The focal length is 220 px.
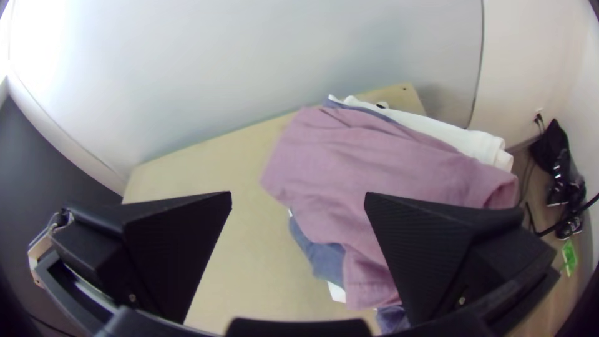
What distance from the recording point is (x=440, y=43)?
406mm

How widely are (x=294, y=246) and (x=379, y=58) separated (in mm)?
448

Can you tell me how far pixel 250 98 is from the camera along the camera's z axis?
0.57 meters

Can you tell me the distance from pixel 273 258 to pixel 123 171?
47.70 inches

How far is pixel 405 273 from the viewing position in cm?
6.5

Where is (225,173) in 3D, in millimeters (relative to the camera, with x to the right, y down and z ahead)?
(-186, 77, 511)

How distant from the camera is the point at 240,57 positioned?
466 millimetres

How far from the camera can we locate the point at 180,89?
53.5 centimetres

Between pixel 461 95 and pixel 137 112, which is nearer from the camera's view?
pixel 461 95

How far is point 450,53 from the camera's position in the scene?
0.42m

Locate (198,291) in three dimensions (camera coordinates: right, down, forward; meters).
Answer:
(-0.223, 0.325, 0.346)

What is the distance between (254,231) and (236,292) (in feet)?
0.43

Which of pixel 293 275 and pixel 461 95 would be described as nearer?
pixel 293 275

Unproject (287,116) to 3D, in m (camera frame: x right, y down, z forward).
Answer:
(-0.030, -0.066, 0.529)

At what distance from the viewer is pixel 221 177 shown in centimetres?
51.1

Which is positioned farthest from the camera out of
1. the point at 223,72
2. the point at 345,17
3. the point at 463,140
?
the point at 223,72

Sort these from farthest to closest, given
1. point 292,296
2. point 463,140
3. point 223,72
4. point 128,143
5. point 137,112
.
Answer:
point 128,143, point 137,112, point 223,72, point 292,296, point 463,140

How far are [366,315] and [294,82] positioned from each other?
0.52 meters

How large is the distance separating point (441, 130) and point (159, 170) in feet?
2.84

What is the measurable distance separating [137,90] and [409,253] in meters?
0.75

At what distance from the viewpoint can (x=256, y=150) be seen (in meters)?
0.51

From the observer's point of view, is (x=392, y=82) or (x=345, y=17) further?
(x=392, y=82)

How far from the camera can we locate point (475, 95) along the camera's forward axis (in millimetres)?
522
